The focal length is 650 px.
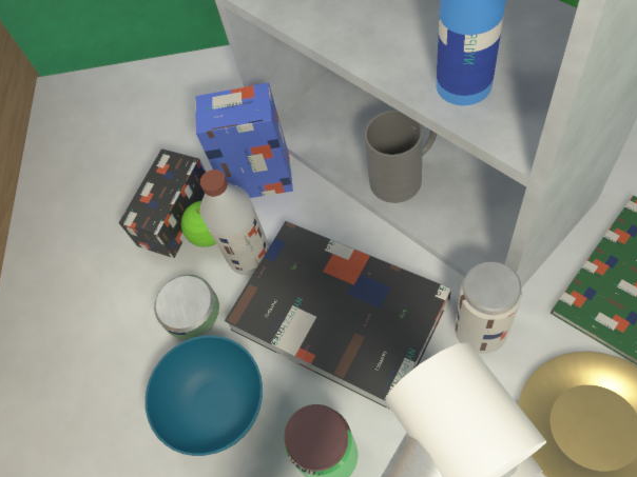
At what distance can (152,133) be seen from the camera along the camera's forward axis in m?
1.060

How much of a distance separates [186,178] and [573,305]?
53.9 cm

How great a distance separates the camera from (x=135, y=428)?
82.5cm

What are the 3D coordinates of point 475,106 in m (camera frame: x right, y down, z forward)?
(0.154, -0.130, 0.650)

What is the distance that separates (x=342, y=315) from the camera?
82.8 cm

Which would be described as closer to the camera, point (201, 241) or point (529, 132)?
point (529, 132)

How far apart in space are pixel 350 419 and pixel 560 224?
13.55 inches

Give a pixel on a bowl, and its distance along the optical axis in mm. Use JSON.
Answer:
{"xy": [204, 395], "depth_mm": 831}

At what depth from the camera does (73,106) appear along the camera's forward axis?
111.3cm

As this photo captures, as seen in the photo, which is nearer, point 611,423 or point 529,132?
point 529,132

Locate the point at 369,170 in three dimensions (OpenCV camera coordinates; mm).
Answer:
(69, -93, 887)

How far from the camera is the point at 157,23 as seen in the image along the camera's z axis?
8.376ft

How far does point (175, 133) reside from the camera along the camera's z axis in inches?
41.46

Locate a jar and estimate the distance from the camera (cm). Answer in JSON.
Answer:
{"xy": [487, 305], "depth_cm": 69.9}

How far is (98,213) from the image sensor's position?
996mm

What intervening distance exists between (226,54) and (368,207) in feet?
1.344

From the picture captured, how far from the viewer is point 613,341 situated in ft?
2.603

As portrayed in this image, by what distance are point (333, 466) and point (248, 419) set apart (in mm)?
152
